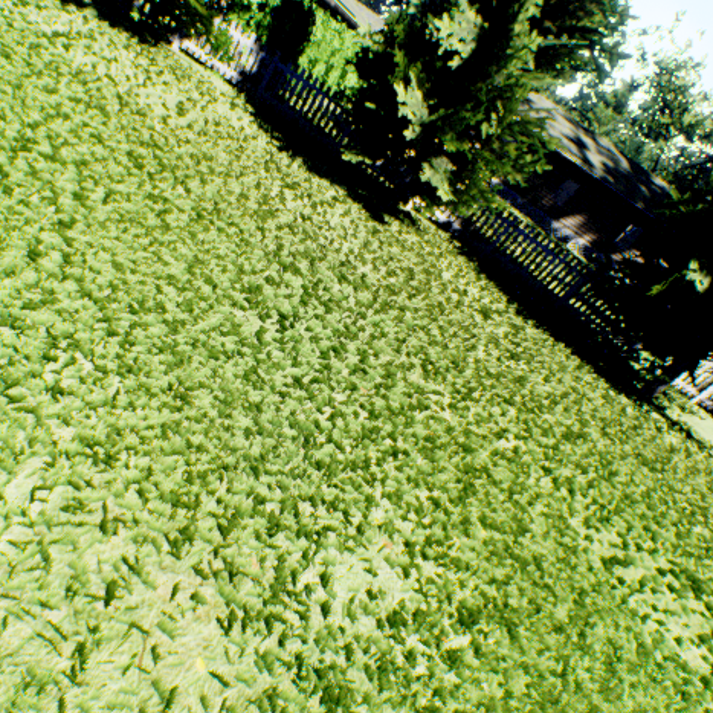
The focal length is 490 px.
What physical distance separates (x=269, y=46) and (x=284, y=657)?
1374 centimetres

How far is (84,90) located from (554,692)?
8245mm

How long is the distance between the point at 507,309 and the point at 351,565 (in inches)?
337

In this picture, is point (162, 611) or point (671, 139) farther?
point (671, 139)

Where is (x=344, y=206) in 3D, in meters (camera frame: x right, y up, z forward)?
(-0.28, 2.97, 9.55)

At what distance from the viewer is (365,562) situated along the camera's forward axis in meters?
3.30

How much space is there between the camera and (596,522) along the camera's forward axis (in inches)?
217

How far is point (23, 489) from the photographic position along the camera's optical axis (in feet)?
7.51

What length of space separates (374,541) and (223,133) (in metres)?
7.87

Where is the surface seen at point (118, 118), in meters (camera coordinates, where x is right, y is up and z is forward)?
(-3.28, 3.28, 6.28)

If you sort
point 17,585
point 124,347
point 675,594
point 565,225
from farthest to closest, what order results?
point 565,225 → point 675,594 → point 124,347 → point 17,585

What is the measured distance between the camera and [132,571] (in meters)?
2.34

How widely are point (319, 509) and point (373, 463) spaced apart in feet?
2.74

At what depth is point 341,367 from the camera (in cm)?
484

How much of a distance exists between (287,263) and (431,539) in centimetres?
370

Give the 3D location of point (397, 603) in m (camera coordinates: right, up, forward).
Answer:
(0.24, -1.55, 3.19)

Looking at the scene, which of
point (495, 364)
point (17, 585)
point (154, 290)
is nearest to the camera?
point (17, 585)

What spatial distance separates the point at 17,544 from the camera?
6.80 feet

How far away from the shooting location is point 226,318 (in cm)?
429

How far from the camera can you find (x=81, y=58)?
7.38 metres

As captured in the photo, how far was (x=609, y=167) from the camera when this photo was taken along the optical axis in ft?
107

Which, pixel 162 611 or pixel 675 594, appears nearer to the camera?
pixel 162 611

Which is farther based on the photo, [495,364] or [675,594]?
[495,364]
